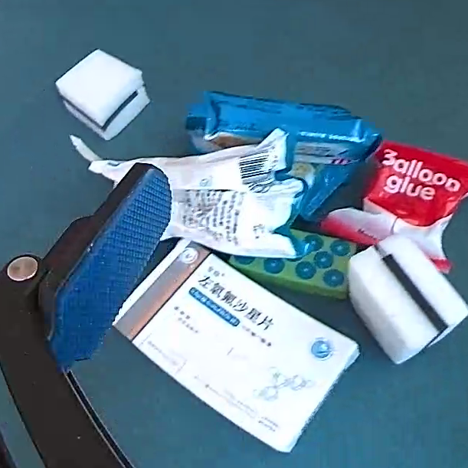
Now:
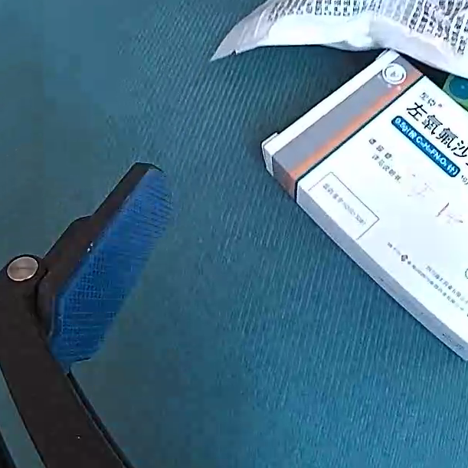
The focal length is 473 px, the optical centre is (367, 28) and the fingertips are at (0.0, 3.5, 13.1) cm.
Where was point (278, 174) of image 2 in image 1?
[124, 335]
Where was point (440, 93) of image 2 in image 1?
[223, 265]
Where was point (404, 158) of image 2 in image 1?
[199, 317]
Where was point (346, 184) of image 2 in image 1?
[162, 340]
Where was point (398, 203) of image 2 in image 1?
[199, 349]
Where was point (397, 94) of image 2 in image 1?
[192, 271]
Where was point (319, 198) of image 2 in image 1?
[146, 350]
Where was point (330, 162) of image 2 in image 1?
[150, 326]
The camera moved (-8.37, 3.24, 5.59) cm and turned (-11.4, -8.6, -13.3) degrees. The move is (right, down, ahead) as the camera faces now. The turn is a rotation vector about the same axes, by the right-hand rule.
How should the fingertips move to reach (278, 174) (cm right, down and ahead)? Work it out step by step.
Same point in image 1: (124, 335)
Lens distortion: too large to triangulate
Depth by eye ≈ 15.3 cm
Right of the camera ≈ -3.0 cm
Down from the camera ≈ 4.9 cm
Offset = (right, down, depth) - fingertips = (-3.0, 4.9, 15.3) - (0.0, 3.5, 13.1) = (-3.0, 1.4, 2.2) cm
Is that point where the fingertips would close? no
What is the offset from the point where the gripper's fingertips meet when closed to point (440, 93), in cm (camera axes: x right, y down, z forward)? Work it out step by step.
Same point in image 1: (223, 265)
Lens distortion: too large to triangulate
Depth by eye ≈ 17.1 cm
Right of the camera = (x - centre x) · depth / focal length = (440 - 367) · 17.1 / 473 = 2.6 cm
Down from the camera = (y - centre y) · depth / focal length = (93 - 28) · 17.1 / 473 = 2.3 cm
Offset = (right, down, depth) - fingertips = (2.6, 2.3, 17.1) - (0.0, 3.5, 13.1) = (2.6, -1.2, 4.0) cm
Is that point where the fingertips would close? no
